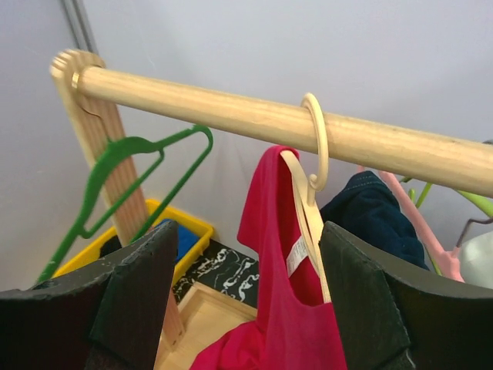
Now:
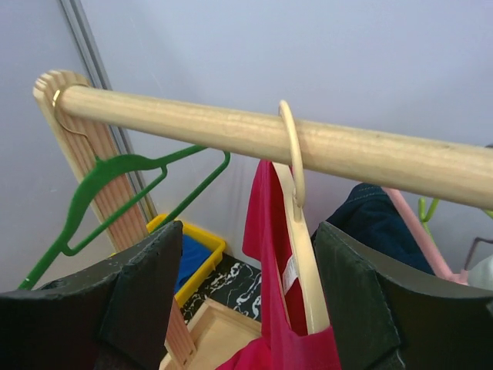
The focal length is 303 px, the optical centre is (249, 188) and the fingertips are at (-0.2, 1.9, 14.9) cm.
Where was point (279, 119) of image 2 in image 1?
[304, 110]
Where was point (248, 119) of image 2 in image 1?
[275, 109]
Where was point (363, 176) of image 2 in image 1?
[379, 164]
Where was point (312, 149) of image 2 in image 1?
[336, 139]
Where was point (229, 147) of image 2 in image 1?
[254, 134]
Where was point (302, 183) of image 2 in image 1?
[326, 170]
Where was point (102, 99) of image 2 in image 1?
[124, 82]
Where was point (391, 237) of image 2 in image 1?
[386, 222]
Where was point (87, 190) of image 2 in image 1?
[101, 171]
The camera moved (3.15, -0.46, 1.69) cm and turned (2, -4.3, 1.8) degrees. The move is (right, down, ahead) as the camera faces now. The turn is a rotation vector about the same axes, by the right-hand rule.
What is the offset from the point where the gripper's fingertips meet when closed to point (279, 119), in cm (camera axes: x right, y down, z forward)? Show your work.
Match in image 1: (304, 110)
Lens distortion: small
Corrected for the turn = (304, 110) rotated by (-2, 4.3, -1.8) degrees = (325, 118)
Disparity in x = 325 - 279 = 46 px
Pixels from centre = 325 - 249 = 76 px
Depth = (focal length * move right - pixels from centre * move ahead) / disparity = (303 * 3.15 - 76 * 1.69) / 46 = (954.45 - 128.44) / 46 = 826.01 / 46 = 18.0 cm
Right of the camera = (x - centre x) * depth / focal length = (279 - 249) * 18.0 / 303 = 1.8 cm
Down from the camera = (y - centre y) * depth / focal length = (119 - 188) * 18.0 / 303 = -4.1 cm
Offset = (right, down, depth) - fingertips = (1.8, -4.1, 18.0) - (-0.2, 1.9, 14.9) = (2.0, -6.0, 3.1) cm
Would the fingertips close on that exact spot? no
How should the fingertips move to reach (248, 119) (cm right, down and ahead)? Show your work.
Match in image 1: (275, 109)
Lens distortion: small
Corrected for the turn = (275, 109) rotated by (-2, 4.3, -1.8) degrees = (295, 118)
Disparity in x = 295 - 248 = 47 px
Pixels from centre = 295 - 249 = 46 px
Depth = (focal length * move right - pixels from centre * move ahead) / disparity = (303 * 3.15 - 46 * 1.69) / 47 = (954.45 - 77.74) / 47 = 876.71 / 47 = 18.7 cm
Right of the camera = (x - centre x) * depth / focal length = (248 - 249) * 18.7 / 303 = -0.1 cm
Down from the camera = (y - centre y) * depth / focal length = (119 - 188) * 18.7 / 303 = -4.3 cm
Offset = (right, down, depth) - fingertips = (-0.1, -4.3, 18.7) - (-0.2, 1.9, 14.9) = (0.1, -6.2, 3.8) cm
Would the fingertips close on that exact spot? no
